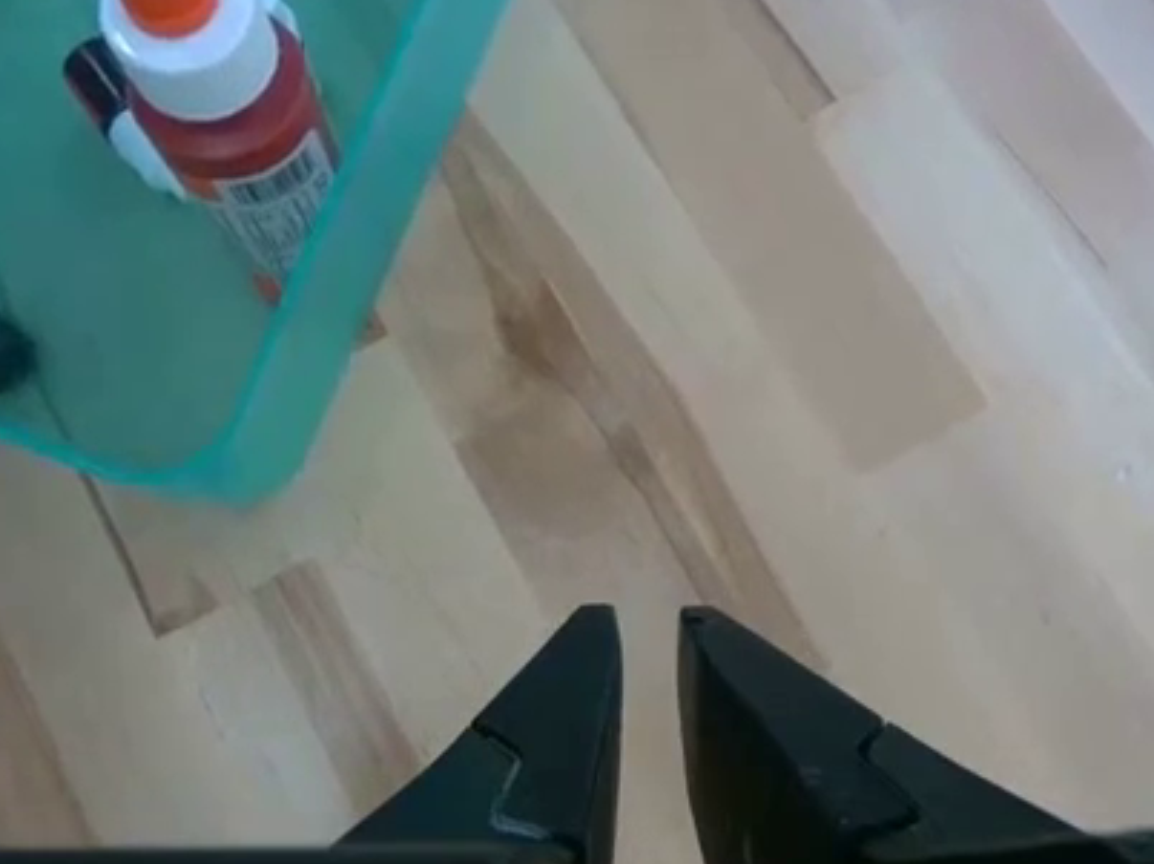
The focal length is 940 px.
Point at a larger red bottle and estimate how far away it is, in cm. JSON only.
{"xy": [213, 58], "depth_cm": 15.9}
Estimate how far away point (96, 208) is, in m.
0.256
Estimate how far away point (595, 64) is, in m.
0.271
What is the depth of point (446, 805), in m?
0.064
